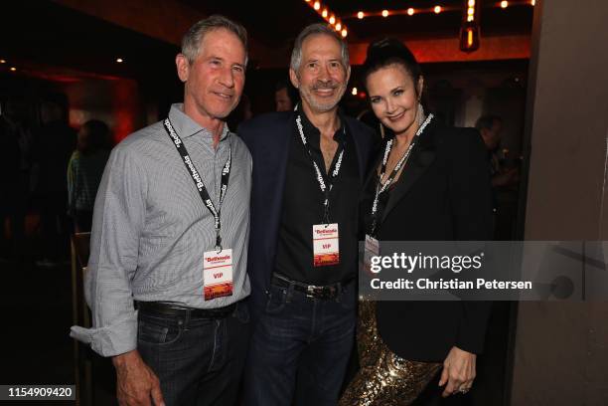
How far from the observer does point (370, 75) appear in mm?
1652

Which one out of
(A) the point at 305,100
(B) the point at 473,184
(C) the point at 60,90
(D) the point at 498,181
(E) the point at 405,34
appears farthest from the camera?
(C) the point at 60,90

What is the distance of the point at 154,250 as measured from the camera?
1.48 m

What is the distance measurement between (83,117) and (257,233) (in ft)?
37.8

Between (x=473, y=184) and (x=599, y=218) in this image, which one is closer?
(x=473, y=184)

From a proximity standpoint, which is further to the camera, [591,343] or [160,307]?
[591,343]

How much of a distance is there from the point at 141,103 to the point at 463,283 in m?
10.2

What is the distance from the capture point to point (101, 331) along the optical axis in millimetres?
1383

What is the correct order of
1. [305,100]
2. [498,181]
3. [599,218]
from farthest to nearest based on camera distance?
[498,181] → [305,100] → [599,218]

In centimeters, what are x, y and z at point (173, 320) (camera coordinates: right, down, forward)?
(-44, 40, 148)

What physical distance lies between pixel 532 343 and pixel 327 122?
134cm

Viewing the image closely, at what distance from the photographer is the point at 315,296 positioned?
1.86m

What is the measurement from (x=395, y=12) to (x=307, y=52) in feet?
20.6

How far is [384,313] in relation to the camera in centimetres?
162

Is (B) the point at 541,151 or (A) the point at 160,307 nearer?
(A) the point at 160,307

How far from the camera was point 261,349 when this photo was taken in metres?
1.90

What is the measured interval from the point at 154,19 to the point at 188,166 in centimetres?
663

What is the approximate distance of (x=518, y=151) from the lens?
888 cm

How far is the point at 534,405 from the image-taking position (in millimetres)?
1952

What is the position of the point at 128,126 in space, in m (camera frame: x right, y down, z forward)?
(-4.36, -1.89, 10.94)

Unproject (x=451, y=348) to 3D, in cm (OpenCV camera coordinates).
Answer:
(51, 50, 151)

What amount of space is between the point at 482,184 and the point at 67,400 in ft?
9.37

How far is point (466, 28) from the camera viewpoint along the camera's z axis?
17.2 feet
